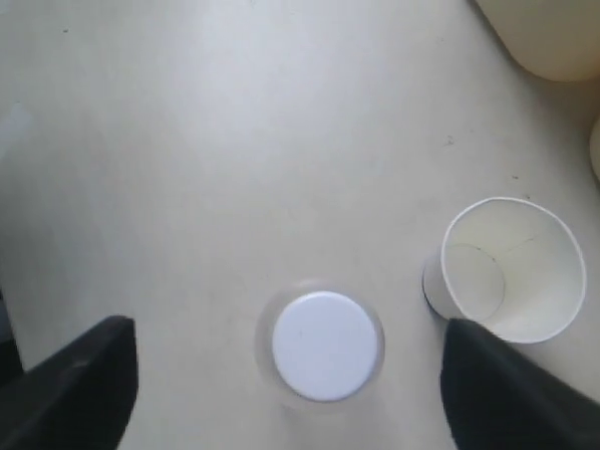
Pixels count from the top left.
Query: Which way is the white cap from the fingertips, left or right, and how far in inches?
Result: 0.5 inches to the right
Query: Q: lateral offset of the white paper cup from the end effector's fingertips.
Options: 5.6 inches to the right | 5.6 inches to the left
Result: 5.6 inches to the right
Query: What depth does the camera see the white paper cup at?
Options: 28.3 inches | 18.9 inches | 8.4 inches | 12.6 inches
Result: 12.6 inches
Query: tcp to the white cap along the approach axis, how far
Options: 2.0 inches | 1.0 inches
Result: 2.0 inches
